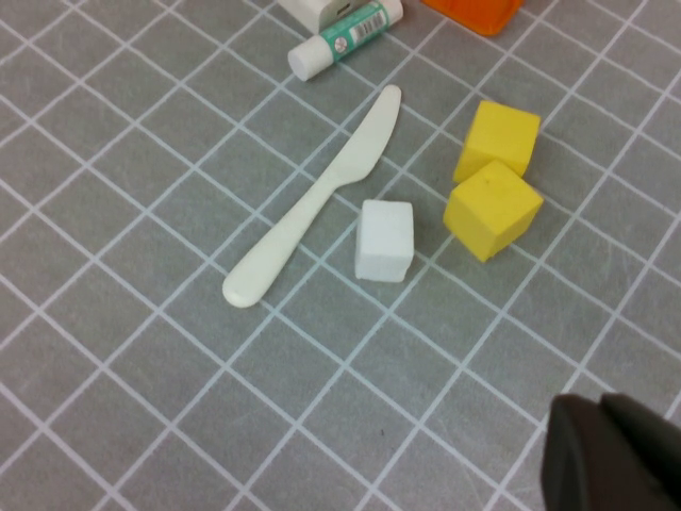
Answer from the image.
Prompt: How far off is point (197,227) from whoever took this picture, in inches? Spell it out.
Response: Fifteen inches.

Prompt: camera-to-point (436,141) minus camera-to-point (521,452), in inches? Spell it out.
Response: Three inches.

Prompt: Tell me the distance between the camera and point (676,128). Report lengths in inches. Spell it out.
Response: Sixteen inches.

Prompt: Give the 3D distance separating point (197,227) and point (249,162). Report lengths in inches. Spell it out.
Response: Two inches.

Prompt: Let me check the distance from point (521,452) to point (676,128). Report lengths in inches. Spell it out.
Response: Nine inches.

Prompt: what's the real distance point (353,150) to point (408,80)
Report lengths in inches. Spell it out.
Response: Three inches.

Prompt: Tell me how far into the scene point (408,80) sits, measured from the camera. Report lengths in inches. Spell it out.
Response: Seventeen inches.

Prompt: What's the distance from my viewpoint to point (249,162), in inches? Spell it out.
Response: Fifteen inches.

